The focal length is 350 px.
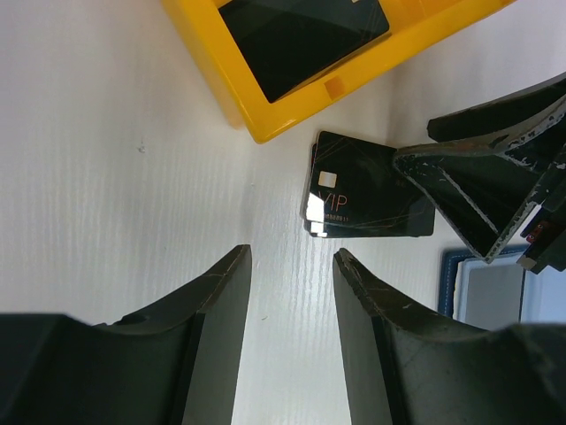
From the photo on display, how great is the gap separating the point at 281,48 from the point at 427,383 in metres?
0.182

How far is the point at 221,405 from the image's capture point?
9.6 centimetres

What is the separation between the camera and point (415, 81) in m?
0.222

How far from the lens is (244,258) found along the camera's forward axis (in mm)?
131

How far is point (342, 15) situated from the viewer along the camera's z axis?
198mm

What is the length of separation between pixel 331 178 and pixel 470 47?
0.444 ft

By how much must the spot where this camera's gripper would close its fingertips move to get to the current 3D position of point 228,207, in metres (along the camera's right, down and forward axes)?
(-0.034, -0.022, 0.047)

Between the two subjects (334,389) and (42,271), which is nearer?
(42,271)

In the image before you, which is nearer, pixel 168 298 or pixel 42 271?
pixel 168 298

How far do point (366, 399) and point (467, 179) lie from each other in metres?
0.131

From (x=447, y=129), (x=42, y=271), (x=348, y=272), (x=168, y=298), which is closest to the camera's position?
(x=168, y=298)

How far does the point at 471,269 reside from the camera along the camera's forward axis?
0.241 m

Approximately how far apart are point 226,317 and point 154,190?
0.350 feet

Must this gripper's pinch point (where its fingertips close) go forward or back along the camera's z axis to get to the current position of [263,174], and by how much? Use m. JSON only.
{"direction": "forward", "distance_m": 0.050}

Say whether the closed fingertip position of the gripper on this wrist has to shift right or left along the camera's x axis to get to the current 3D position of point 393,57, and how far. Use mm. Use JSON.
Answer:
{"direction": "right", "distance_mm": 40}

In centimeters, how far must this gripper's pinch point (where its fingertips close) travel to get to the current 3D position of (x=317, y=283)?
7.5

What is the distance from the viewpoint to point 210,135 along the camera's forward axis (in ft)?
0.618

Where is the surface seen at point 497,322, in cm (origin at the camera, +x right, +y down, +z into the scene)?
(15.5, 8.1, 25.3)

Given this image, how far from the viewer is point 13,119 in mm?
160

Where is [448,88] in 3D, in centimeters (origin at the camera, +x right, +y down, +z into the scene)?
(10.8, -8.3, 23.0)

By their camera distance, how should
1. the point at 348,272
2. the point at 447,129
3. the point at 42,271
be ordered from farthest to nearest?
the point at 447,129
the point at 42,271
the point at 348,272

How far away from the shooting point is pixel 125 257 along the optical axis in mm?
182

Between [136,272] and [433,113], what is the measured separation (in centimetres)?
20.8

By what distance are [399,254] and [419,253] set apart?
1.7 cm

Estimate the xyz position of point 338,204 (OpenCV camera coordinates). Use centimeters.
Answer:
(3.1, -0.5, 21.3)

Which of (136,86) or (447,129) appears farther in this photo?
(447,129)

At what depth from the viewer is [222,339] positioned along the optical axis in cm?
9.6
